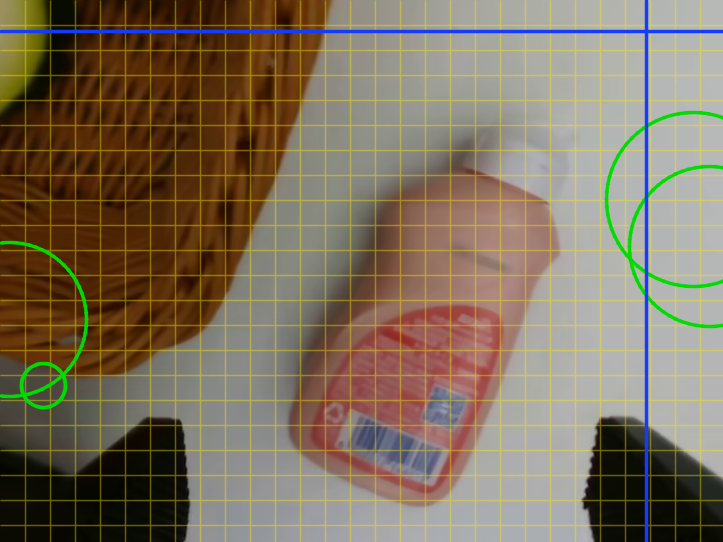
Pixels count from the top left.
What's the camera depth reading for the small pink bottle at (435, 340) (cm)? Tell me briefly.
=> 18.0cm or so.
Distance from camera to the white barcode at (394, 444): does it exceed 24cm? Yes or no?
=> No.
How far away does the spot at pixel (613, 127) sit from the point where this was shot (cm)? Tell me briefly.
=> Approximately 20.2cm.
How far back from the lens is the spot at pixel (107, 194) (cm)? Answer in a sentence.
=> I'd say 19.6cm.
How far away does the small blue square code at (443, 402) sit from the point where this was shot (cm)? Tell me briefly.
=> Approximately 18.2cm.
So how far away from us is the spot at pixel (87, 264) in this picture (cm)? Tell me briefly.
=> Close to 16.9cm.
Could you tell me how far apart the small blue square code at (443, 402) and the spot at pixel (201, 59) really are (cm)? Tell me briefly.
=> 11.6cm
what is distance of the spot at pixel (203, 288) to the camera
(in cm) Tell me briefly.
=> Around 14.8cm.
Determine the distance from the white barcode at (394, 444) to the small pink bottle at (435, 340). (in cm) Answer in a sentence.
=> The distance is about 3.0cm.
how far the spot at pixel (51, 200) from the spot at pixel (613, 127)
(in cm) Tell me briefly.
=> Around 16.3cm, point to point.
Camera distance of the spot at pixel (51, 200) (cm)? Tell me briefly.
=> 19.5cm from the camera.
